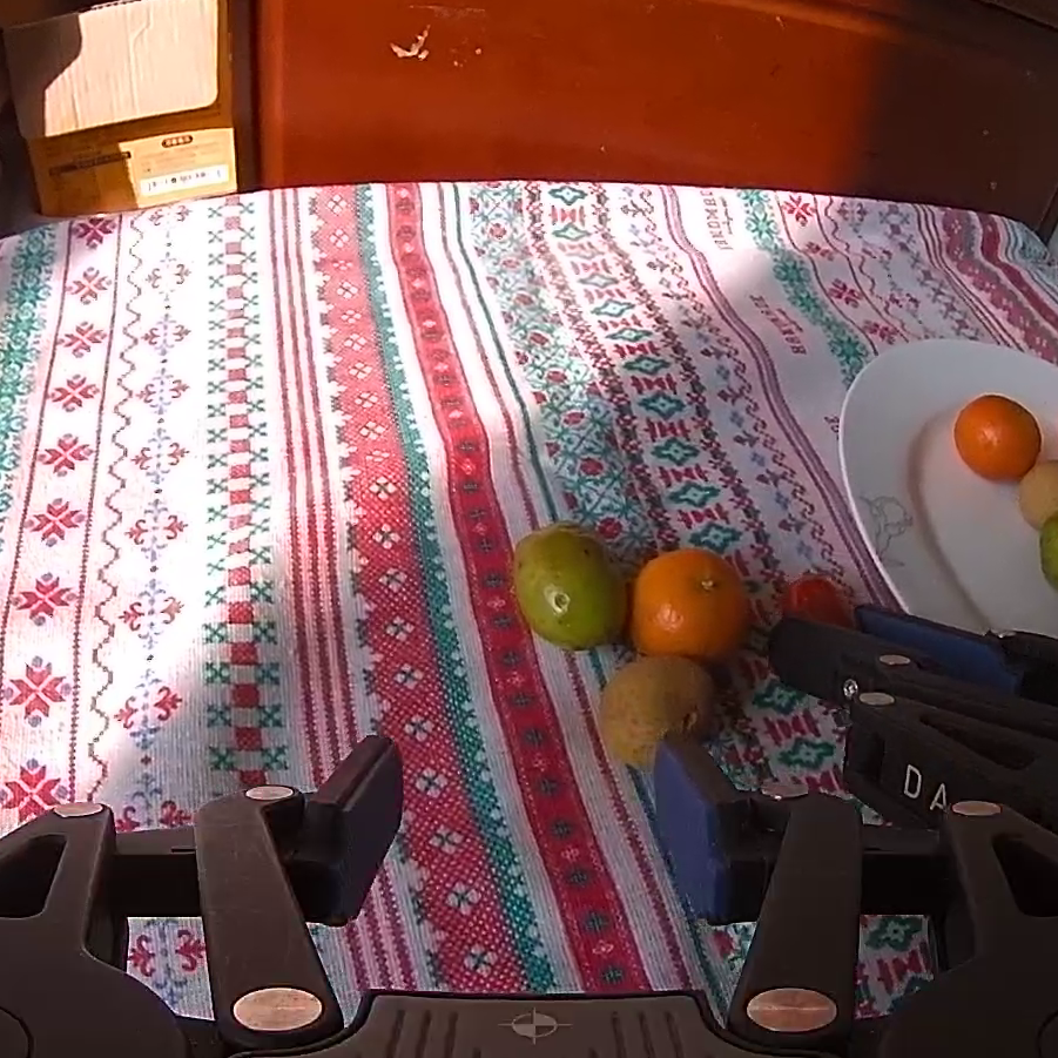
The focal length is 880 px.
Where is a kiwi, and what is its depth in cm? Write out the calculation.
Position in the image: (652, 708)
Endpoints: (599, 710), (713, 715)
Apparent span = √((713 − 599)² + (715 − 710)²) = 114 px
Physical span ≈ 2.7 cm
Depth = focal length × physical span / apparent span = 880 × 2.7 / 114 = 20.8 cm
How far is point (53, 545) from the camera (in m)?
0.224
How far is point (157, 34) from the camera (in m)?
0.382
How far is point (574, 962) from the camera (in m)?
0.178
